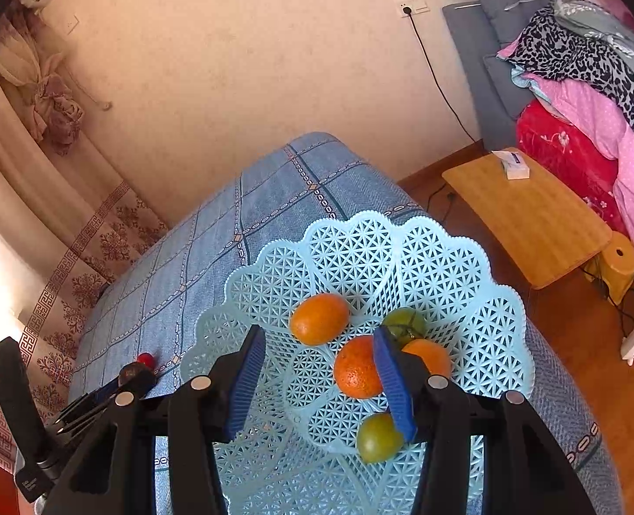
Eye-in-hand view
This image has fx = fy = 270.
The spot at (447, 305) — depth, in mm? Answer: About 158 millimetres.
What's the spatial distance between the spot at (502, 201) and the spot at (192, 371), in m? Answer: About 0.918 metres.
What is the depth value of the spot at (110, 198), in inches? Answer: About 37.6 inches.
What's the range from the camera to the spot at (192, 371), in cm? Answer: About 16.7 centimetres.
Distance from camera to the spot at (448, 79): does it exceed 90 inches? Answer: No.
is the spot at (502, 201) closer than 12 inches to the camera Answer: No.
